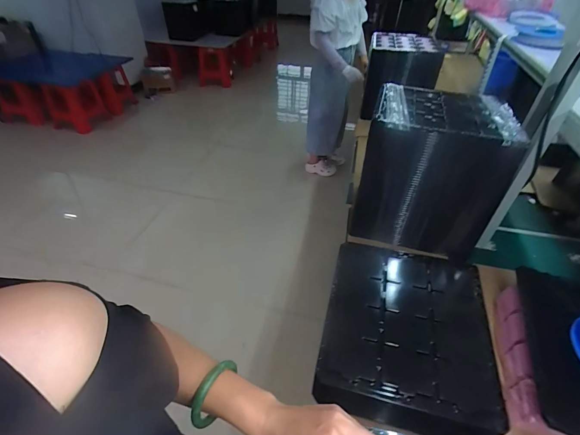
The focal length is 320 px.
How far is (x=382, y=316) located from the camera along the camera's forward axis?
2.318 ft

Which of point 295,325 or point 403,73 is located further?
point 295,325

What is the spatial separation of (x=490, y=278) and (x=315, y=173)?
1741mm

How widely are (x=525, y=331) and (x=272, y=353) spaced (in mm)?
1205

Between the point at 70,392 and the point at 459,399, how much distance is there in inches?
25.00

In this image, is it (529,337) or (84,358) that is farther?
(529,337)

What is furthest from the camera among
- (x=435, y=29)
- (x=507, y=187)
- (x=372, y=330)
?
(x=435, y=29)

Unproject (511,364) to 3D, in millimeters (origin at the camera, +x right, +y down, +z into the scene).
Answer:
(483, 320, 695)

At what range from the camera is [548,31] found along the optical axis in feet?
3.33

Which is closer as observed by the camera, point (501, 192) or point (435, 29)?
point (501, 192)

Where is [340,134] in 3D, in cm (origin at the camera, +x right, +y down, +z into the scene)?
(36.8, -60.8, 233.6)

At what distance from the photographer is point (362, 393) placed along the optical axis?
596mm

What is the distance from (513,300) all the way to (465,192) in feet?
0.94

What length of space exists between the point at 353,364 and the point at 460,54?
219.3cm

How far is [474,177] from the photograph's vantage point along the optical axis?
0.81 metres

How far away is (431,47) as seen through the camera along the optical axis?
54.79 inches

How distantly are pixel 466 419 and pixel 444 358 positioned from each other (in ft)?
0.34

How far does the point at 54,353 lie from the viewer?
7.04 inches

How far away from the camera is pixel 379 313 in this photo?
0.71 m

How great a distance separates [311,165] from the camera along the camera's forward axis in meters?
2.43

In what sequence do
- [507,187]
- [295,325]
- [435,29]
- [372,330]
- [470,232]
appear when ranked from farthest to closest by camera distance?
[435,29] → [295,325] → [470,232] → [507,187] → [372,330]

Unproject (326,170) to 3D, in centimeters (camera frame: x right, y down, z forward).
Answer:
(28.5, -36.9, 249.6)

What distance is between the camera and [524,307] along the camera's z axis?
73.0 cm
